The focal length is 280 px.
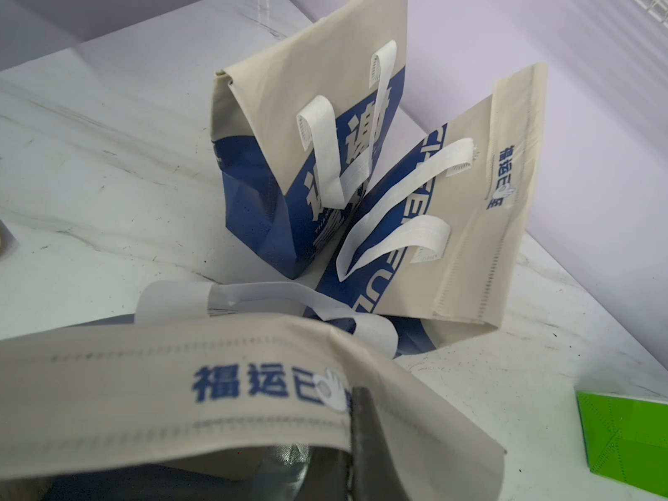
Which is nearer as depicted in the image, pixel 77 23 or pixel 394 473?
pixel 394 473

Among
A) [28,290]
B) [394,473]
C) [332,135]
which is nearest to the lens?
[394,473]

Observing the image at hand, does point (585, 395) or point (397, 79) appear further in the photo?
point (585, 395)

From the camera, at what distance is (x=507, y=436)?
1.249 ft

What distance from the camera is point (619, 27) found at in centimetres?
30.1

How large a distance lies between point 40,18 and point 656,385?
1.104 meters

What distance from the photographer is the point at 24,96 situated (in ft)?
1.215

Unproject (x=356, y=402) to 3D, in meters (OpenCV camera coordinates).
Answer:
(0.007, 0.043, 0.086)

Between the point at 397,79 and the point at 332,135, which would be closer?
the point at 332,135

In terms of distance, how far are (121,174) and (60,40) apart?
228mm

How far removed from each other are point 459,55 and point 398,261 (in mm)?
395

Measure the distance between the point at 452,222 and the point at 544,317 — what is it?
399 millimetres

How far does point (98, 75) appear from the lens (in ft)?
1.321

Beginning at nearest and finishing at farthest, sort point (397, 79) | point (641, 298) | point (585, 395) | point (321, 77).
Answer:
point (321, 77) < point (397, 79) < point (585, 395) < point (641, 298)

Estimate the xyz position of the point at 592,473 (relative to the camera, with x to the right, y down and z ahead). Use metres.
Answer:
(0.370, 0.296, 0.388)

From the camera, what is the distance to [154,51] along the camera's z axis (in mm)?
436

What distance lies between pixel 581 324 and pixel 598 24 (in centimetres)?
41.9

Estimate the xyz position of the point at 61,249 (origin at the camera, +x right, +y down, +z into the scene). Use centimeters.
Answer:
(-30.3, -0.2, 32.8)

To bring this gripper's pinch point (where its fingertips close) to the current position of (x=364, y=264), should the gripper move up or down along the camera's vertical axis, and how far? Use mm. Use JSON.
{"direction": "up", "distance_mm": 38}

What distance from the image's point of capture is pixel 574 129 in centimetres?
38.4

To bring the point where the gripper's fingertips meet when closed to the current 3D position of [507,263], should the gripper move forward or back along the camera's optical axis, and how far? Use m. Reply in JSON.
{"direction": "forward", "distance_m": 0.038}

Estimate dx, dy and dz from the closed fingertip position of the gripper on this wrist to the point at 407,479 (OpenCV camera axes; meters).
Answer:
(0.020, 0.024, 0.000)

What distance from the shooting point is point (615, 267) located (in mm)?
456

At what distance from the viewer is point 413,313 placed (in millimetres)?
161

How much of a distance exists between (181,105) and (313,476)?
1.586 ft

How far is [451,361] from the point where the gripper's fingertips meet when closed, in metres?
0.354

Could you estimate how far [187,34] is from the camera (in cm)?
46.0
